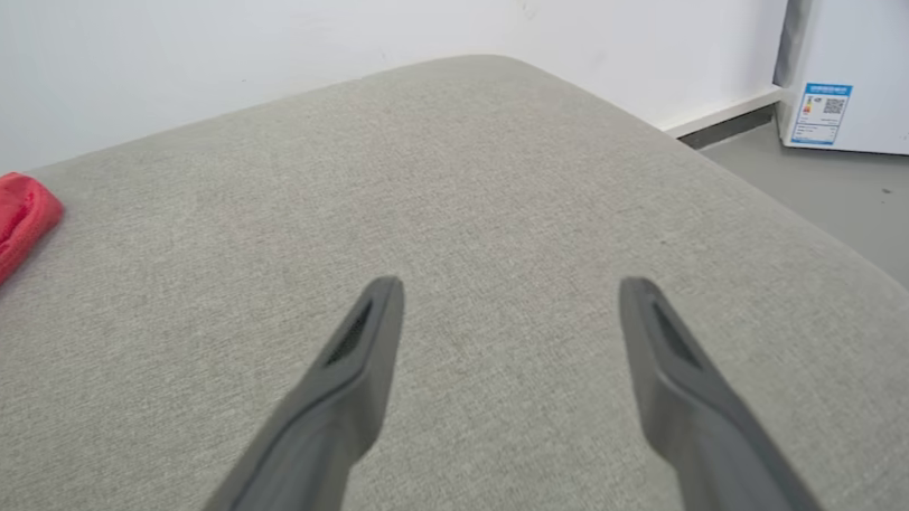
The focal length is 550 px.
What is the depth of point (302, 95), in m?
0.478
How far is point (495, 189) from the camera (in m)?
0.324
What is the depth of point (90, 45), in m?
0.540
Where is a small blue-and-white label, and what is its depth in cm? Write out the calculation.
Pixel: (825, 97)
Edges: (813, 144), (829, 83)
Span in pixels = √((829 − 813)² + (144 − 83)²) = 63 px
Actual span ≈ 9.9 cm
Distance = focal length × actual span / span in pixels = 550 × 9.9 / 63 = 86.4 cm
